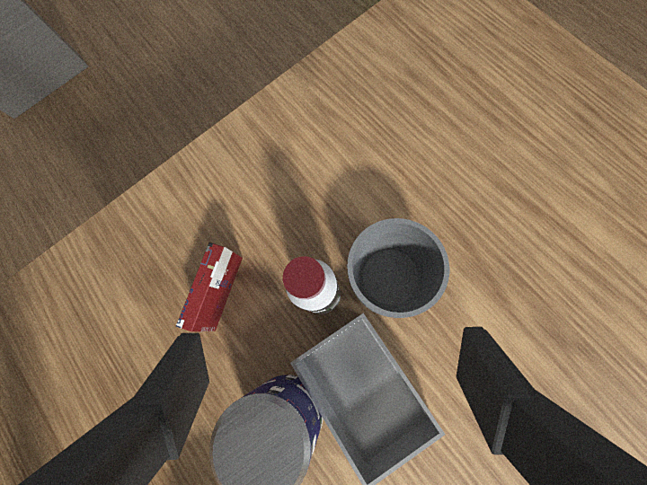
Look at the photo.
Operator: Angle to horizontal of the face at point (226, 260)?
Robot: Approximately 90°
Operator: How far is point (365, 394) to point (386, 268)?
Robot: Approximately 13.0 cm
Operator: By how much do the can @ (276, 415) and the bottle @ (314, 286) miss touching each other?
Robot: Approximately 6.6 cm
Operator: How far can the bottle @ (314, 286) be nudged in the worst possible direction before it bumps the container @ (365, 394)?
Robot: Approximately 2.1 cm
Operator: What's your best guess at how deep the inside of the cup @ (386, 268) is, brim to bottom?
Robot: Approximately 6.5 cm
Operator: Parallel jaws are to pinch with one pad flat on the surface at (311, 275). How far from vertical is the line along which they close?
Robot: Approximately 0°
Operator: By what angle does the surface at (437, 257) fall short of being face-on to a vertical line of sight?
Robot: Approximately 87°
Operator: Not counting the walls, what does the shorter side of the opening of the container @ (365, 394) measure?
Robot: Approximately 7.4 cm
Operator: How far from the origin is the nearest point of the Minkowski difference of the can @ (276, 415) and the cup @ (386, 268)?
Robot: Approximately 9.3 cm
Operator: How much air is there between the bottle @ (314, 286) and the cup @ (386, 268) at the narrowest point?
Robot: Approximately 1.1 cm
